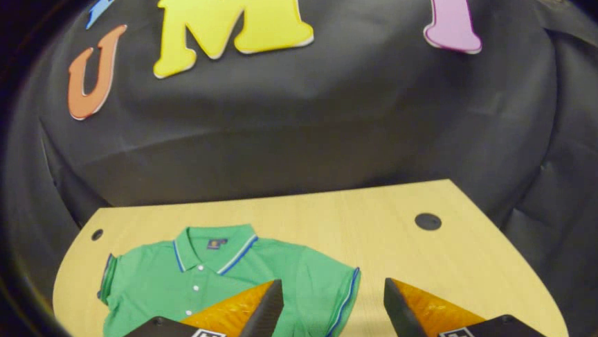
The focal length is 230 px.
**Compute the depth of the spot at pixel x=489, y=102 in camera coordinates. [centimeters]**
36.6 cm, roughly.

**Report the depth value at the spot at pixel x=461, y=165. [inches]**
That's 18.2 in.

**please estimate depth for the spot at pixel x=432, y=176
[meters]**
0.491 m, roughly.

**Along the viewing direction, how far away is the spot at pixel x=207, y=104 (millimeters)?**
415 mm or so.

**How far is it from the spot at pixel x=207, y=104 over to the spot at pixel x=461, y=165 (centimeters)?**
~61.9 cm

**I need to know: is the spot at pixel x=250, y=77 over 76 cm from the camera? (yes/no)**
no

